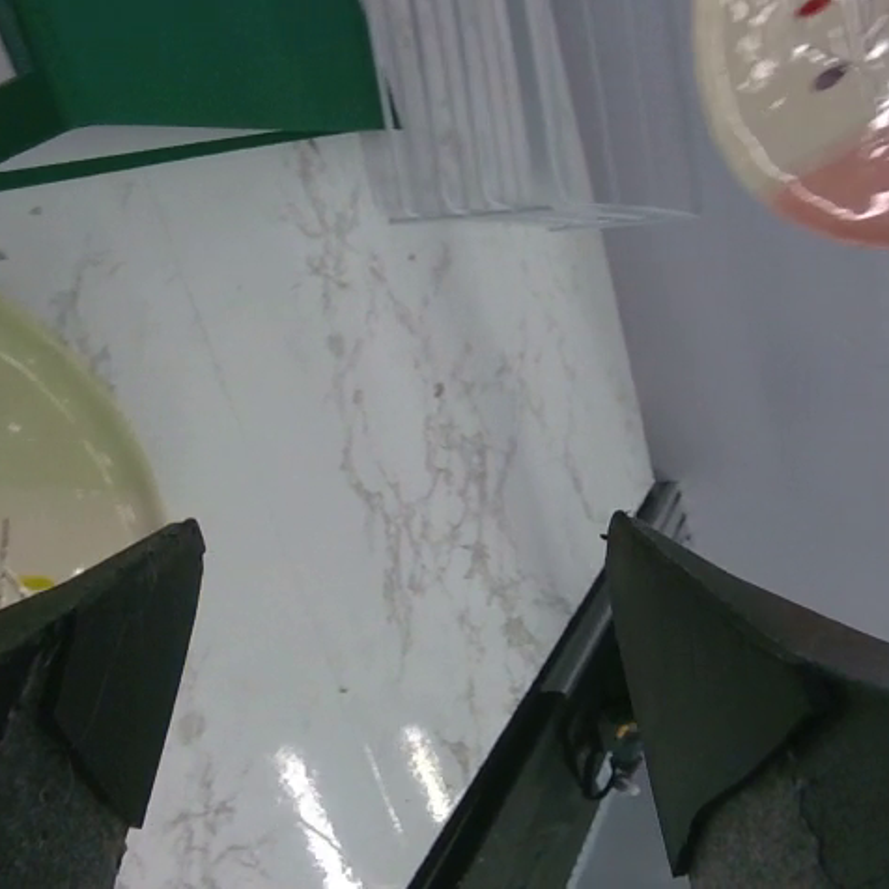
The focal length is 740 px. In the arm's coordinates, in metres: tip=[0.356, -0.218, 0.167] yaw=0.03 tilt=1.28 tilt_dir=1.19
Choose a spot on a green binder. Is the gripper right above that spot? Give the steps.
Green binder: at (0, 90)
Where the gripper would land: (28, 558)
Error right in the picture ≈ -0.049 m
Error up in the picture ≈ 0.118 m
Picture right, in the arm's axes = (cos(yaw), sin(yaw)) = (cos(0.03), sin(0.03)) = (1.000, 0.030)
Picture up, in the arm's axes = (-sin(yaw), cos(yaw)) = (-0.030, 1.000)
Move = error right × picture right + error up × picture up = -0.049 × (1.000, 0.030) + 0.118 × (-0.030, 1.000) = (-0.053, 0.117) m
New position = tip + move = (0.356, -0.218) + (-0.053, 0.117) = (0.303, -0.101) m
Length of the move = √((-0.053)² + 0.117²) = 0.128 m
Lined up (within 0.02 m)? 0.128 ≥ 0.02, so no
